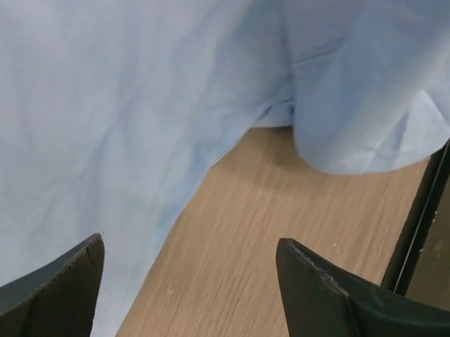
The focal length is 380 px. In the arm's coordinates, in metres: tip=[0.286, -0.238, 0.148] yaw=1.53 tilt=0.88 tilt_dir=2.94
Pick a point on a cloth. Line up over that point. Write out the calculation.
Cloth: pixel (70, 100)
Where the gripper would land: (158, 221)
Offset right in the picture ≈ -0.063 m
Offset up in the picture ≈ 0.086 m
Picture right, in the arm's axes = (cos(yaw), sin(yaw)) = (cos(1.53), sin(1.53)) = (0.041, 0.999)
Picture up, in the arm's axes = (-sin(yaw), cos(yaw)) = (-0.999, 0.041)
Move = offset right × picture right + offset up × picture up = -0.063 × (0.041, 0.999) + 0.086 × (-0.999, 0.041) = (-0.088, -0.059) m
Goal = tip + move = (0.286, -0.238) + (-0.088, -0.059) = (0.198, -0.297) m
Length of the move = √((-0.088)² + (-0.059)²) = 0.106 m
Lined up to begin with (within 0.02 m)? 0.106 ≥ 0.02, so no
